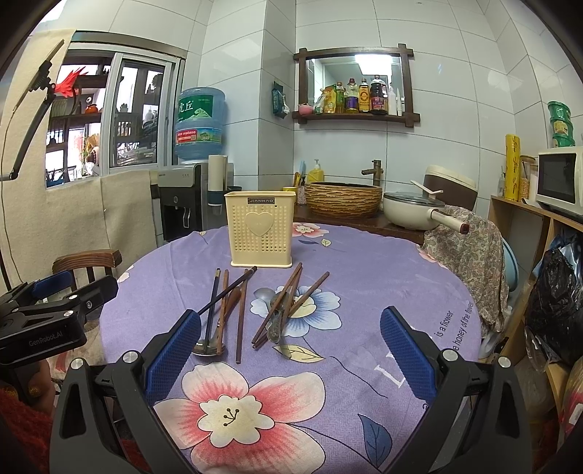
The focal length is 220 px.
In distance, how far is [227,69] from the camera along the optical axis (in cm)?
95.7

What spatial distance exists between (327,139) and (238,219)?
3.511 feet

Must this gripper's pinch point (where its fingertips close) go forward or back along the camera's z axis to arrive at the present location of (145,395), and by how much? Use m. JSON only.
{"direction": "back", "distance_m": 0.084}

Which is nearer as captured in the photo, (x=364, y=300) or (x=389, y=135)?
(x=364, y=300)

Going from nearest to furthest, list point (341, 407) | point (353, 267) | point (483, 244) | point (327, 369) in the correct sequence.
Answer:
1. point (341, 407)
2. point (327, 369)
3. point (353, 267)
4. point (483, 244)

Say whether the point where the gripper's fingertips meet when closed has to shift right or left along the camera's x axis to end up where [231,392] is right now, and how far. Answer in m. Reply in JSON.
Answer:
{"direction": "left", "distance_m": 0.060}

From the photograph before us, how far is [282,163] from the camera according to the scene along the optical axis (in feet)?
4.20

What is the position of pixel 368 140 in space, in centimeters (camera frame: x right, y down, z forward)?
(45.1, -61.8, 115.8)

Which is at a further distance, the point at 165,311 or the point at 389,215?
the point at 389,215

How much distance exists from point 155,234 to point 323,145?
1126 mm

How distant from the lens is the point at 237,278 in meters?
0.42

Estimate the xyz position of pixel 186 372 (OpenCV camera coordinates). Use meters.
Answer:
(-0.116, 0.140, 0.198)

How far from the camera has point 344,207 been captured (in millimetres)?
927

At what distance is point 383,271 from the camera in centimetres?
44.2

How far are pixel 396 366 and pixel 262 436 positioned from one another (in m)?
0.16

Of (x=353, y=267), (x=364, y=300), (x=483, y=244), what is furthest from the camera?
(x=483, y=244)

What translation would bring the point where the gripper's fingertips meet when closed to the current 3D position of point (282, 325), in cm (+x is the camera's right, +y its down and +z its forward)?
(-1.2, 7.0, 15.7)

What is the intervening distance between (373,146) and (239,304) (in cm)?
120.0

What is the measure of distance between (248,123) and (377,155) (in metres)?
0.74

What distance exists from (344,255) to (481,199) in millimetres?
1116

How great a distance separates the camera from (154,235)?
1.08 metres

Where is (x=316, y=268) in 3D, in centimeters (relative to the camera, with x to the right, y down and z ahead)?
(5.3, 4.9, 47.2)

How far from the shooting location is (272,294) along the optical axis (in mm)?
363

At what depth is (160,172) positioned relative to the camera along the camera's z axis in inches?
38.76

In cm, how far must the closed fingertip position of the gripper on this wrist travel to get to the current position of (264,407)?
12.0

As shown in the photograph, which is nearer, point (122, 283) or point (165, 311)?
point (165, 311)

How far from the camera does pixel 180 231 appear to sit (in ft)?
3.55
